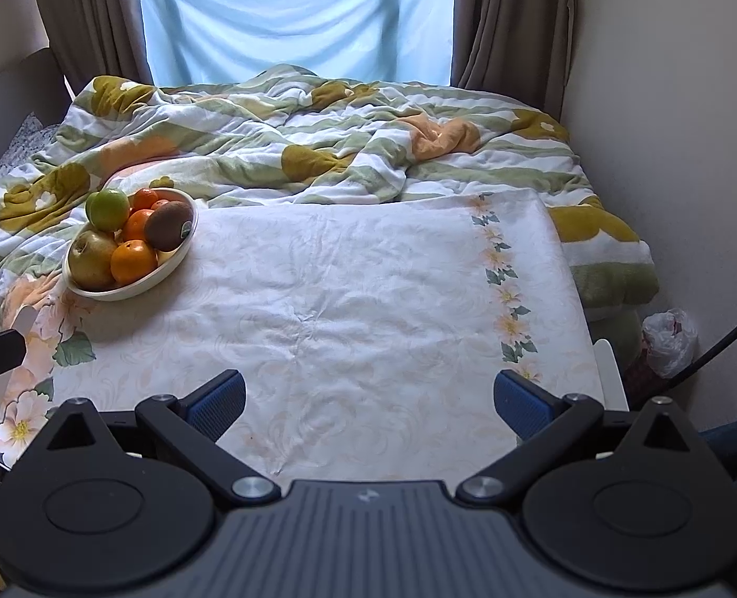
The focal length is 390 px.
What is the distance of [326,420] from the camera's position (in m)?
0.308

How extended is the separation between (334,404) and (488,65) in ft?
4.495

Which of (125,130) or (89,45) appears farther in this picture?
(89,45)

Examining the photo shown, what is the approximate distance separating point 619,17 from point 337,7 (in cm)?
100.6

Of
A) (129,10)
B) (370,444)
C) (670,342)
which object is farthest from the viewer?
(129,10)

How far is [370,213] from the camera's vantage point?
1.568 ft

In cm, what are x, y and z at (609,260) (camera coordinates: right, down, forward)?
(39.5, -5.8, 55.3)

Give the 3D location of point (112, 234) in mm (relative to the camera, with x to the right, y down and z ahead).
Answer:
(-304, -73, 390)

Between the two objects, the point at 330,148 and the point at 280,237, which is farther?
the point at 330,148

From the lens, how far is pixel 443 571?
0.134ft

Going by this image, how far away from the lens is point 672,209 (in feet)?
2.238

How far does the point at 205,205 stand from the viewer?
2.573 ft

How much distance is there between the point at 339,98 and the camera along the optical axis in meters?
1.100

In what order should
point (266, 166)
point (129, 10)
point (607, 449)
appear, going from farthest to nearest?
point (129, 10) → point (266, 166) → point (607, 449)

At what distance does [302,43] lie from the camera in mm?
1293

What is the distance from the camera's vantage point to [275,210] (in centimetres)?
48.7

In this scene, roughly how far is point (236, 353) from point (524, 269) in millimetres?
313

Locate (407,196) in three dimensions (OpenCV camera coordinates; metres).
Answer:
(0.083, -0.216, 0.803)

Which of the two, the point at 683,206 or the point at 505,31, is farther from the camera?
the point at 505,31

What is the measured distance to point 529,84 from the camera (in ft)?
4.044

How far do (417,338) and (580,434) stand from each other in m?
0.287

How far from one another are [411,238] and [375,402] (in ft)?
0.671

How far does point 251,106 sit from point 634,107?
3.524 ft
